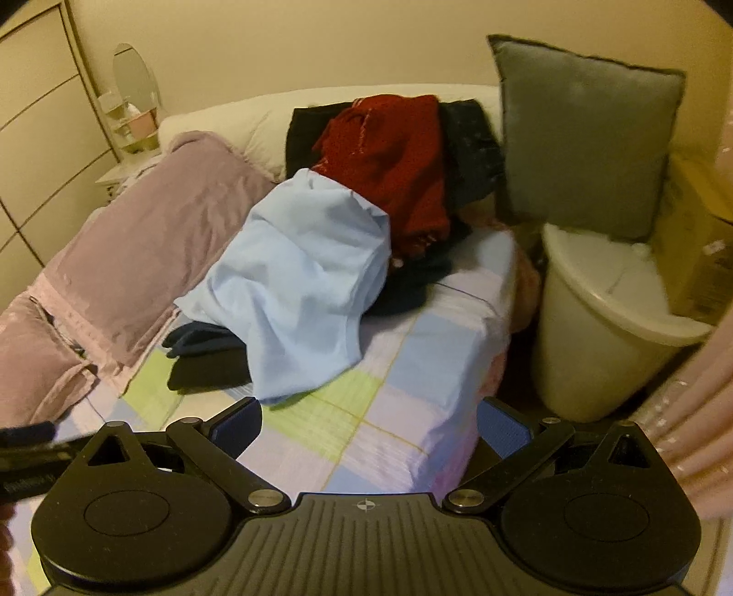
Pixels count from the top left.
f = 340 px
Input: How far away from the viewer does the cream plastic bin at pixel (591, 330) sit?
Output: Around 66.0 centimetres.
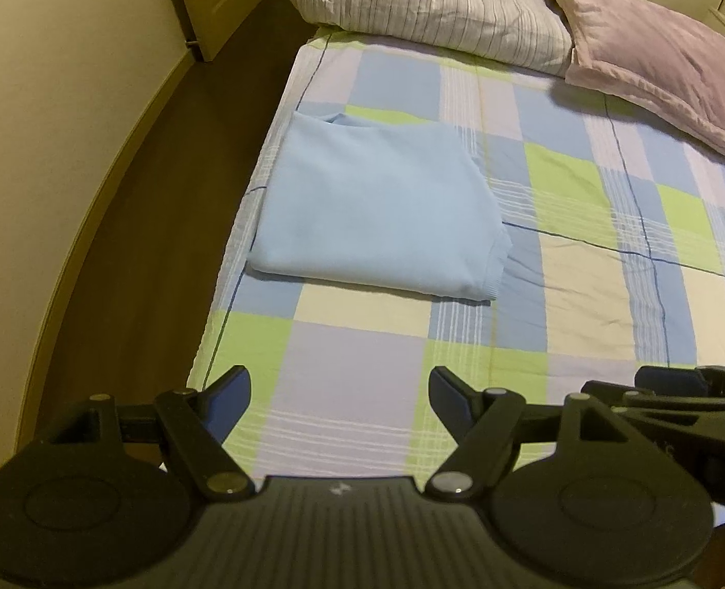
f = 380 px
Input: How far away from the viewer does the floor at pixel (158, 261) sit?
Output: Around 113.9 centimetres.
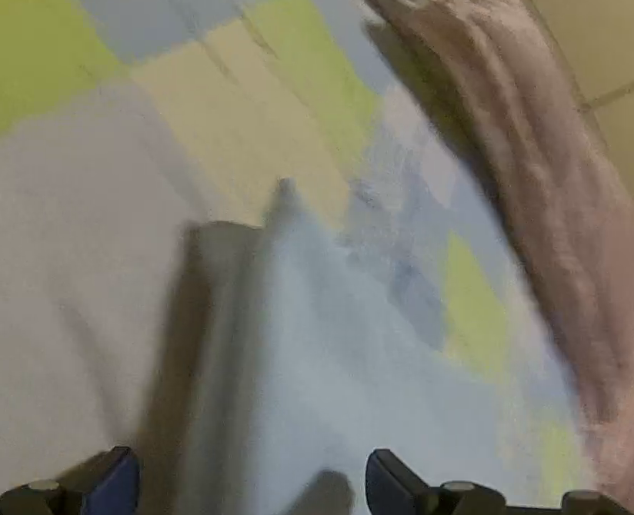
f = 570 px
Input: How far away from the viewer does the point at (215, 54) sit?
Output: Around 28.7 centimetres.
